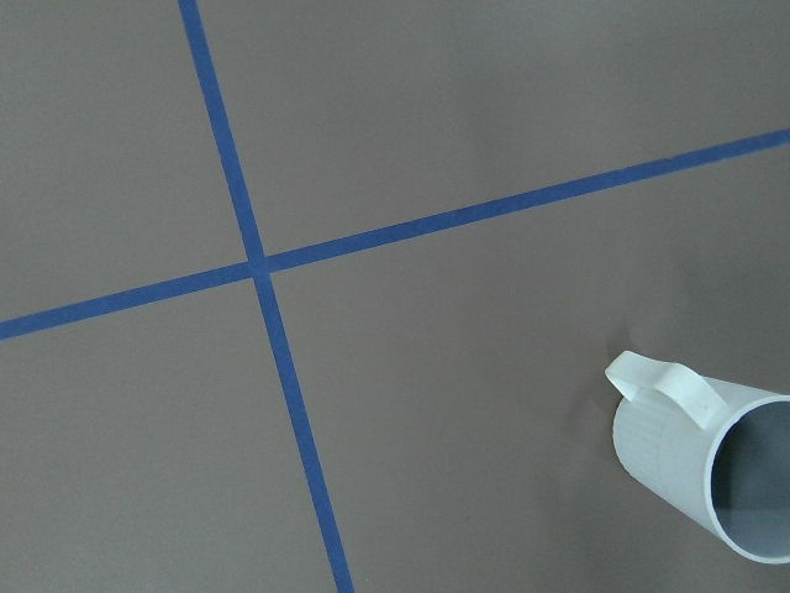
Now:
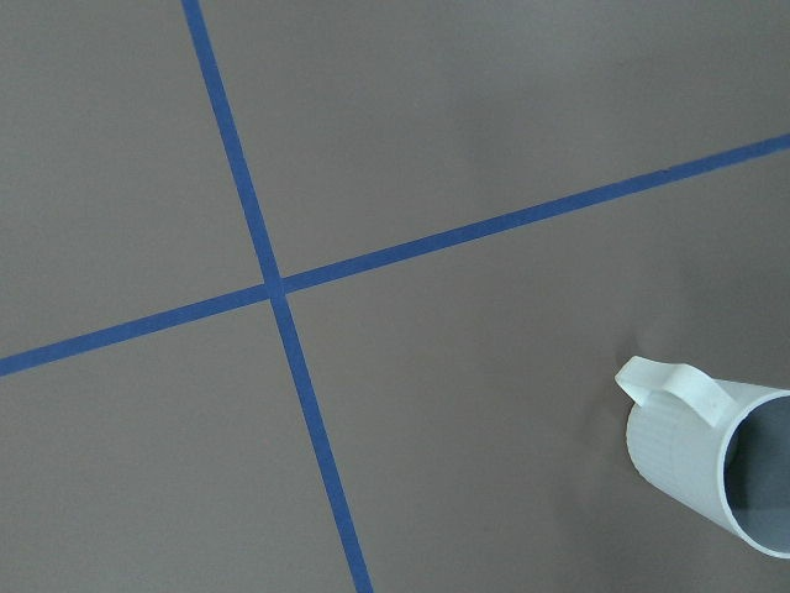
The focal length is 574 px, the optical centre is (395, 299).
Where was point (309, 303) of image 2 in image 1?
[293, 283]
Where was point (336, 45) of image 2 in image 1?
[331, 10]
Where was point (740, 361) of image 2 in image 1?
[732, 358]
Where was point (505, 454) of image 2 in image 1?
[489, 444]
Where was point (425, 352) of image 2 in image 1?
[412, 338]
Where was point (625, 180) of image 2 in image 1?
[627, 168]
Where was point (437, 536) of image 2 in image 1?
[417, 524]
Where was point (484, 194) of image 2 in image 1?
[480, 176]
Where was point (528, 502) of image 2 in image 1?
[511, 493]
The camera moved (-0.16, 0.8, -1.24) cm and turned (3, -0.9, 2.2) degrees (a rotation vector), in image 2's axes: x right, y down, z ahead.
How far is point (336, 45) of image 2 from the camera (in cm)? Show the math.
Same point in image 1: (331, 10)
Lens distortion: small
Without the rotation = (331, 10) rotated by (-3, 0.9, -2.2) degrees = (331, 50)
Shift in x = 331 − 336 = -5 px, too small to triangulate
Estimated depth ≈ 36.0 cm
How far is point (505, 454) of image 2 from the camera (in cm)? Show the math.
Same point in image 1: (489, 444)
Lens distortion: small
Without the rotation = (489, 444) rotated by (-3, 0.9, -2.2) degrees = (506, 473)
Shift in y = 473 − 454 = 19 px
Pixels from centre = 473 − 299 = 174 px
Depth = (focal length × move down − pixels from centre × move ahead) / shift = (574 × 0.8 − 174 × (-1.24)) / 19 = (459.2 − (-215.76)) / 19 = 674.96 / 19 = 35.5 cm
